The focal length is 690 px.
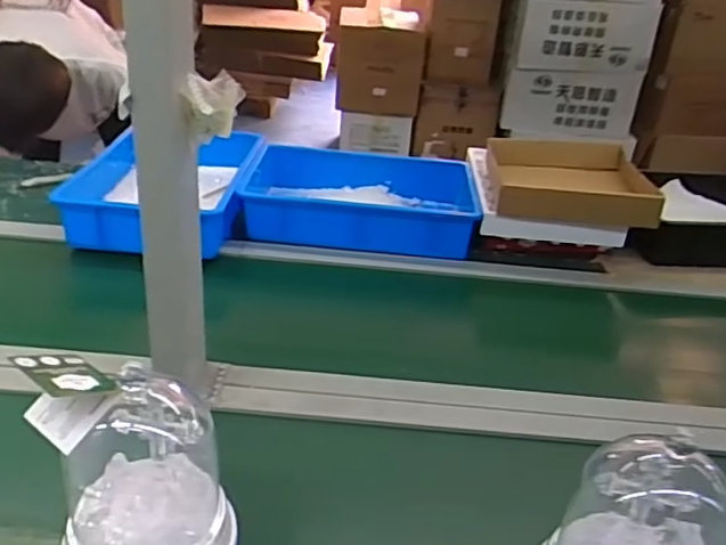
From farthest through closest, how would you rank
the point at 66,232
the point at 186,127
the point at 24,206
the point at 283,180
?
1. the point at 283,180
2. the point at 24,206
3. the point at 66,232
4. the point at 186,127

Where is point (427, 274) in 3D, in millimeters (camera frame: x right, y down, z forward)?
(117, 3, 1239)

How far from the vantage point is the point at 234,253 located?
116.7cm

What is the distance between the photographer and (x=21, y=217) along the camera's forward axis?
124.6cm

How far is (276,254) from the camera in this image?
1.169 m

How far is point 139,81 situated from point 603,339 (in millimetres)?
1032

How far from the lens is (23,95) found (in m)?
1.582

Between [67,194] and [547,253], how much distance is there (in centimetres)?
79.5

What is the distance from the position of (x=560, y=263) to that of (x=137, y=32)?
829mm

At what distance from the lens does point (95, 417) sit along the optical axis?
54.8 centimetres

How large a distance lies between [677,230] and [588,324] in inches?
11.54

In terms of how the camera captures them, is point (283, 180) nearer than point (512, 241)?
No

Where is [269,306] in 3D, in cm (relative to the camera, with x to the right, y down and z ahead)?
(-17.1, 6.2, 126.1)

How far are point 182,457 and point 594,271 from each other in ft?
2.815

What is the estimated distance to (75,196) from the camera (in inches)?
43.22

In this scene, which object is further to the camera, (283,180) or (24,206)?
(283,180)

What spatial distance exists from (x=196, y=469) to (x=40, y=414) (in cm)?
14.2

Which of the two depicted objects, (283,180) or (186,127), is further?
(283,180)

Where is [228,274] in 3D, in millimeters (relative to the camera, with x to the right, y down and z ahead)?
(-234, 3, 1201)

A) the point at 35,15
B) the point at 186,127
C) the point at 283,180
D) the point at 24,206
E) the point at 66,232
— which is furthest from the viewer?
the point at 35,15

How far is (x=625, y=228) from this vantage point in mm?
1121

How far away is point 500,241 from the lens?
1.181 m

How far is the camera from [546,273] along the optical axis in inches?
48.51
